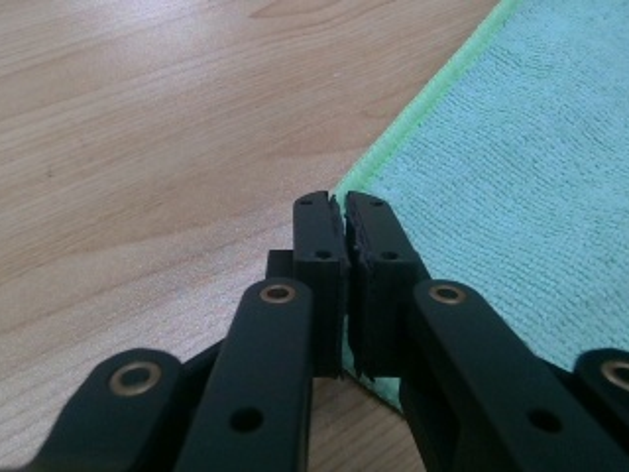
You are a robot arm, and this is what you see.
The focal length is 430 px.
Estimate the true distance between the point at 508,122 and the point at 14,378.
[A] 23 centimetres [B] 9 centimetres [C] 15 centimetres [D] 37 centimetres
[C]
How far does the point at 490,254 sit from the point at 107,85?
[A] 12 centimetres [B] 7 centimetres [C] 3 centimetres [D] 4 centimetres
[A]
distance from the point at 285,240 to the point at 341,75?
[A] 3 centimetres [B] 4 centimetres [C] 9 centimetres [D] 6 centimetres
[D]
